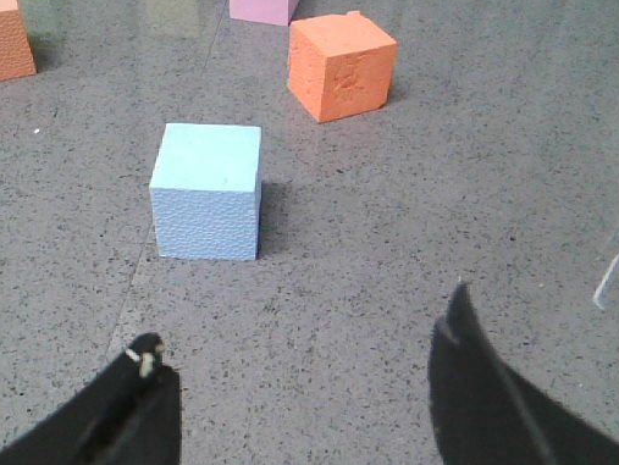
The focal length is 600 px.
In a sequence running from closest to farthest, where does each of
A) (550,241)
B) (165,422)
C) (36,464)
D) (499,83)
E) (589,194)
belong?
(36,464), (165,422), (550,241), (589,194), (499,83)

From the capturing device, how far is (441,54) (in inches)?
22.26

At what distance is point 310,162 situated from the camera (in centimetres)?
44.3

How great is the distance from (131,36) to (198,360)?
36.3 cm

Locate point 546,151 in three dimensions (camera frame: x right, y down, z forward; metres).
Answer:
(0.181, -0.062, 0.467)

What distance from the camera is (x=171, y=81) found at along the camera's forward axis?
508mm

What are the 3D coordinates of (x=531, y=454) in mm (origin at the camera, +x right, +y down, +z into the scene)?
(26, 26, 74)

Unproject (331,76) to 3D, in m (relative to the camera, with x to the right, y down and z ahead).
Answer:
(0.017, -0.118, 0.450)

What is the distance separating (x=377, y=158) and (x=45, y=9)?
379mm

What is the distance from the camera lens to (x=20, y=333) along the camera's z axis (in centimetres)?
32.7

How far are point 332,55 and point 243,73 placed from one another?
115 mm

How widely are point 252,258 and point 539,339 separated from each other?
0.17m

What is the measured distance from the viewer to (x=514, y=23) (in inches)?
24.32

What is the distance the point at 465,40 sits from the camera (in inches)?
23.12

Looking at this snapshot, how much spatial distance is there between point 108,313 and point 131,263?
3.8 cm

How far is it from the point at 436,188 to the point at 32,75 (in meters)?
0.35

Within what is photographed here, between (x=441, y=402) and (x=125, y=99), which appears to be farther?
(x=125, y=99)

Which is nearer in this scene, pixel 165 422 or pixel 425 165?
pixel 165 422

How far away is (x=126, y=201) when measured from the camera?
404mm

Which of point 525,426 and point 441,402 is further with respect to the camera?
point 441,402

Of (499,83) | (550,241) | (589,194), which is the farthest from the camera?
(499,83)

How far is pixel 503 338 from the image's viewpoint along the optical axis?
1.130ft

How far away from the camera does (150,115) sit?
0.47 metres
